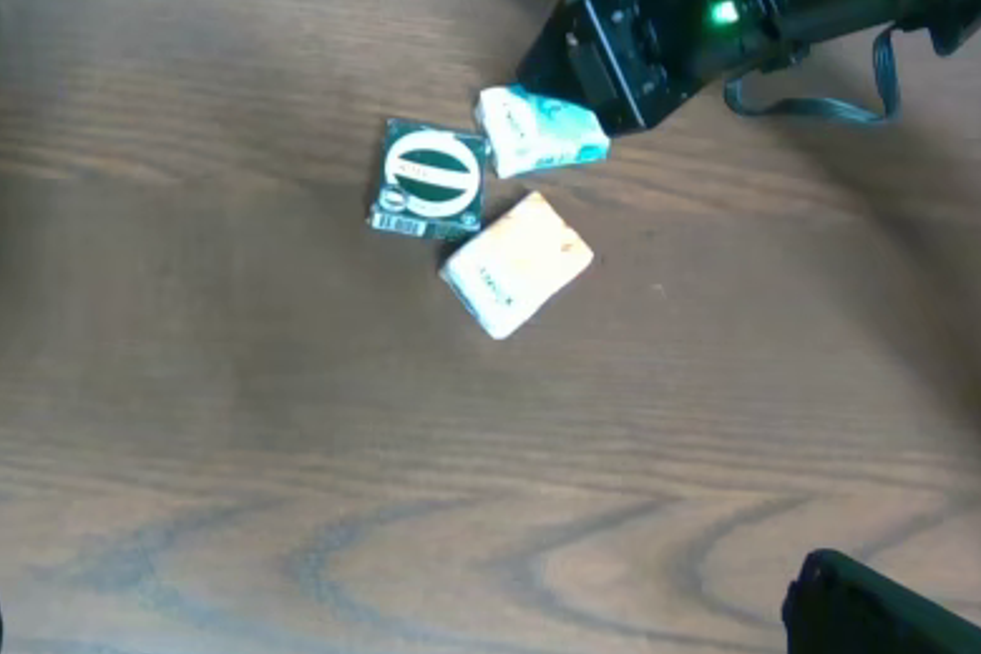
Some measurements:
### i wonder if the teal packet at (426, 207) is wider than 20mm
yes

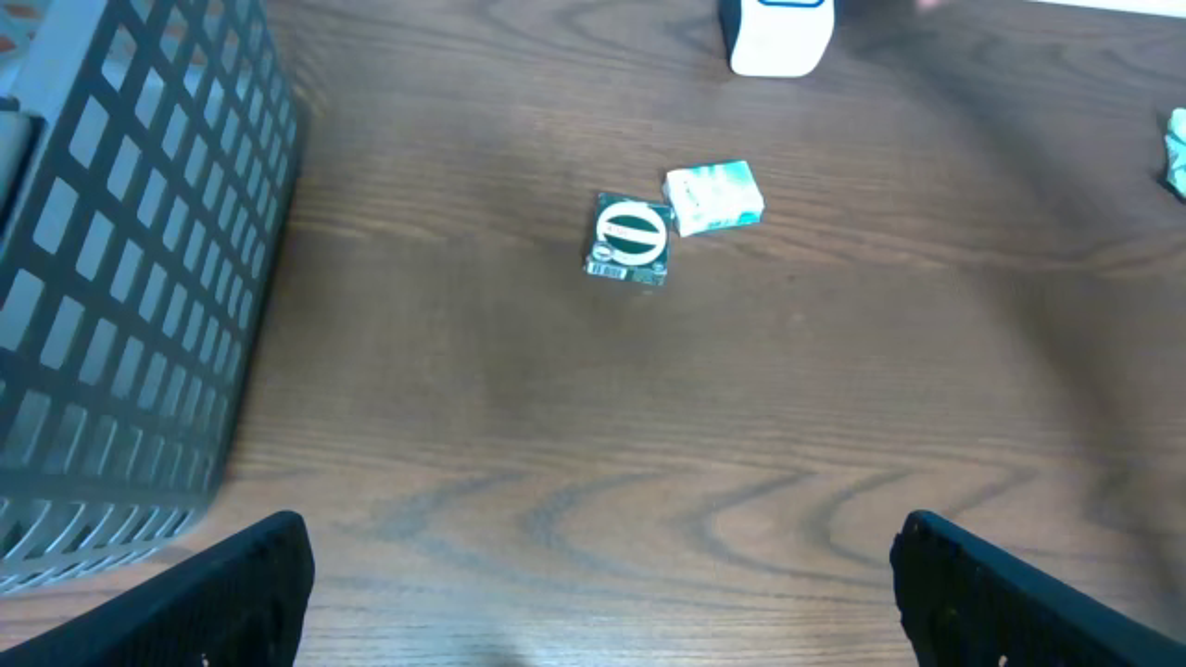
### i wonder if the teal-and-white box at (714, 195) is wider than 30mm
yes

